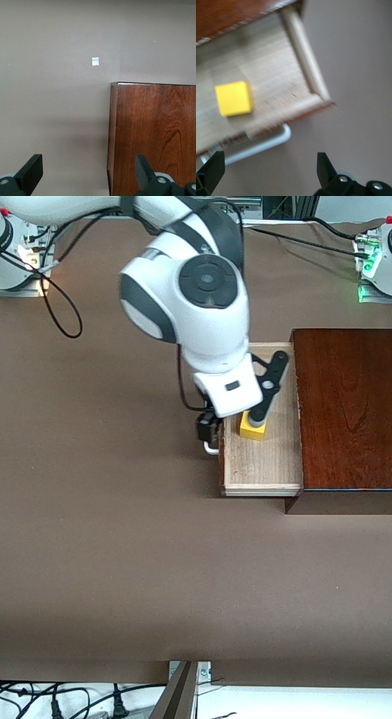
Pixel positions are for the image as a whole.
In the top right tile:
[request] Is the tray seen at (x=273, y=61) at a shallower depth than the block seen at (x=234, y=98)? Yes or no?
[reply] No.
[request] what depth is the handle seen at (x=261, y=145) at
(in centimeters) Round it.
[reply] 27 centimeters.
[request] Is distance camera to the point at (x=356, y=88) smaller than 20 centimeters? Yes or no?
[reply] No.
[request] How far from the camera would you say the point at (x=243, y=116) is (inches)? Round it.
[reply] About 12 inches from the camera.
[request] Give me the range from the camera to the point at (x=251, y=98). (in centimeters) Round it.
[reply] Its depth is about 28 centimeters.
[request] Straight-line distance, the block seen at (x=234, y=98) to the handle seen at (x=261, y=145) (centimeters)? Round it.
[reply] About 9 centimeters.
